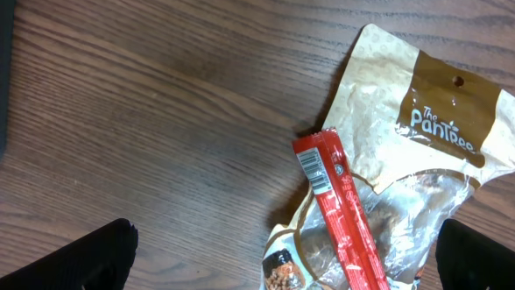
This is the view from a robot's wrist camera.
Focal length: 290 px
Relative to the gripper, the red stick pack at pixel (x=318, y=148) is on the right.
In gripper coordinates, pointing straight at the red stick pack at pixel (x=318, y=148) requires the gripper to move down.
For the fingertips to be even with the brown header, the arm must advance 11.3 cm.
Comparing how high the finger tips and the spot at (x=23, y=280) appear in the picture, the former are higher.
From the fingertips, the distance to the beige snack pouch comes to 14.7 cm.
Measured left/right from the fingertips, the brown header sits 11.5 cm right.
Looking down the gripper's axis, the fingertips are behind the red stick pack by 10.7 cm.
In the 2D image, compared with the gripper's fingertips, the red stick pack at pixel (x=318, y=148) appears higher.
